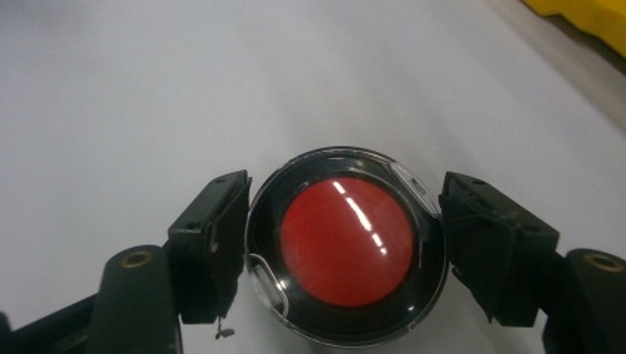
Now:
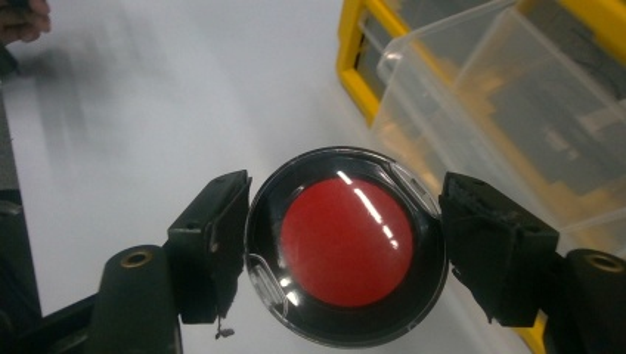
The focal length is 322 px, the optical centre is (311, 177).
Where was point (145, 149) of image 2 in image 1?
[121, 17]
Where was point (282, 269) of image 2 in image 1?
moved
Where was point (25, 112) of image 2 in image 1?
out of view
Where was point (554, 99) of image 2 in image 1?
out of view
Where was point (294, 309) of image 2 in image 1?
moved
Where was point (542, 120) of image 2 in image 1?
out of view
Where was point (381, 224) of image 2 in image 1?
moved
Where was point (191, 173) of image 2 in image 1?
[196, 47]
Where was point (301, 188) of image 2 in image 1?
moved
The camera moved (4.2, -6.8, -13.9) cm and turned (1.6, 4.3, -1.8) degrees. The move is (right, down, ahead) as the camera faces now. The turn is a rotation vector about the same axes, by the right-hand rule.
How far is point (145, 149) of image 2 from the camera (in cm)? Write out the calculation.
Same point in image 1: (121, 17)
Lens distortion: small
Corrected for the turn = (121, 17) rotated by (-1.6, -4.3, 1.8) degrees = (95, 14)
Parallax in y = 14 - 149 = -135 px
Pixels from centre = 14 - 177 = -163 px
Depth = (focal length * move down - pixels from centre * move ahead) / parallax = (322 * (-6.8) - (-163) * (-13.9)) / (-135) = (-2189.6 - 2265.7) / (-135) = -4455.3 / (-135) = 33.0 cm
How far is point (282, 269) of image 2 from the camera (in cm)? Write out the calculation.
Same point in image 1: it moved, so can't triangulate
Depth by eye: about 8.0 cm
